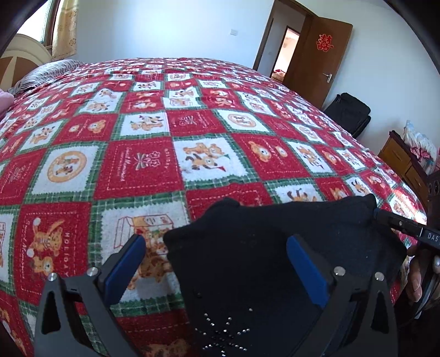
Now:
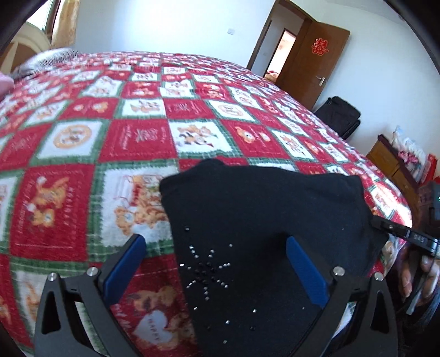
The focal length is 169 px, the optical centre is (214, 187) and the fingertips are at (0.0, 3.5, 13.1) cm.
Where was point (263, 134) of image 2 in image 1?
[279, 148]
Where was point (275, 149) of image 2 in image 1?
[294, 166]
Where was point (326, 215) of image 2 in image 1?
[350, 248]
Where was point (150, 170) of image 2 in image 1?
[153, 209]
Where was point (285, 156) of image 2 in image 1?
[305, 174]
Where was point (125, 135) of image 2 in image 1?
[123, 162]
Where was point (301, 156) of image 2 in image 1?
[320, 170]
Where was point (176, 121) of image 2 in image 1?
[182, 139]
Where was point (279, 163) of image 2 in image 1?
[299, 184]
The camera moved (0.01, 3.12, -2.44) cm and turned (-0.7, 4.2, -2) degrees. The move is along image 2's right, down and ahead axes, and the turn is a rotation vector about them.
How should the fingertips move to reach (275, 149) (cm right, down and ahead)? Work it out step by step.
Match in image 1: (294, 166)
Lens distortion: too large to triangulate
Estimated depth ≈ 25.5 cm
Right of the camera ≈ 9.9 cm
Down from the camera ≈ -6.2 cm
From the fingertips = (right, down, depth) - fingertips = (9.9, -6.2, 25.5) - (0.0, 3.5, 13.1) = (9.9, -9.7, 12.4) cm
Is that point where the fingertips would close? no
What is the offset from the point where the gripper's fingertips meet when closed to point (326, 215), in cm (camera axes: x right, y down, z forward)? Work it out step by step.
Match in image 1: (350, 248)
Lens distortion: too large to triangulate
Estimated depth ≈ 14.3 cm
Right of the camera ≈ 11.4 cm
Down from the camera ≈ 2.9 cm
From the fingertips = (right, down, depth) - fingertips = (11.4, 2.9, 14.3) - (0.0, 3.5, 13.1) = (11.4, -0.6, 1.2) cm
Is that point where the fingertips would close? no
